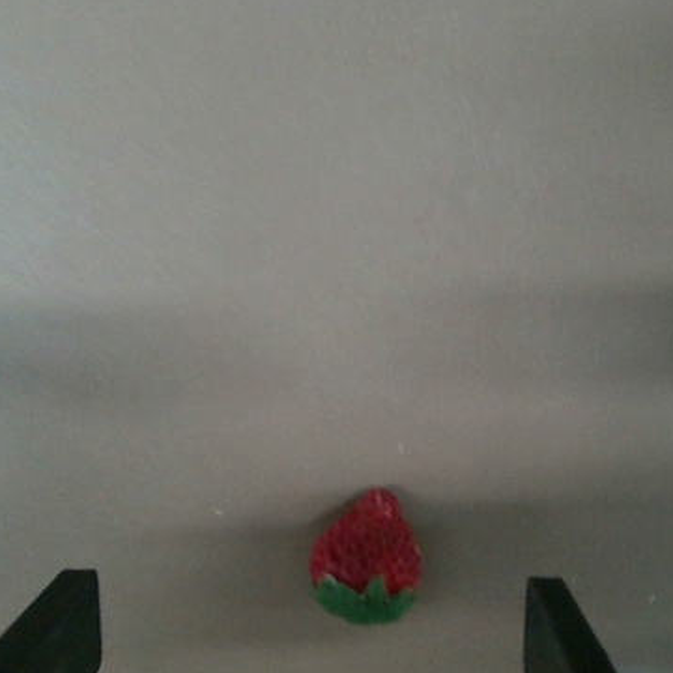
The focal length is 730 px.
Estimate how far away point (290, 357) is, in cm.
21.0
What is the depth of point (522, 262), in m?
0.212
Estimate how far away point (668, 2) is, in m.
0.206
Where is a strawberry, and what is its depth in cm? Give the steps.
Location: (367, 569)
Opposite edges: (327, 609), (410, 526)
Apparent span = √((410 − 327)² + (609 − 526)²) = 117 px
Actual span ≈ 3.3 cm
Distance from the camera = focal length × actual span ÷ apparent span = 730 × 3.3 ÷ 117 = 20.6 cm
